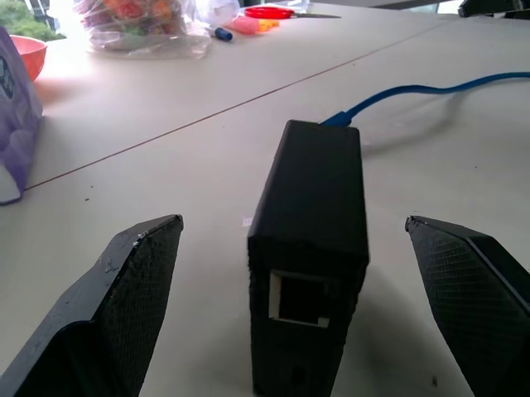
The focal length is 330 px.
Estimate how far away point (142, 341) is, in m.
0.071
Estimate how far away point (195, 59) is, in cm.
38.2
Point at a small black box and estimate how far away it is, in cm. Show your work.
Location: (308, 240)
Endpoints: (249, 258), (368, 258)
Size in pixels = 368 - 249 = 119 px
True size ≈ 2.3 cm
Depth = focal length × true size / size in pixels = 330 × 2.3 / 119 = 6.4 cm
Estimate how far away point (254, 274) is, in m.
0.068
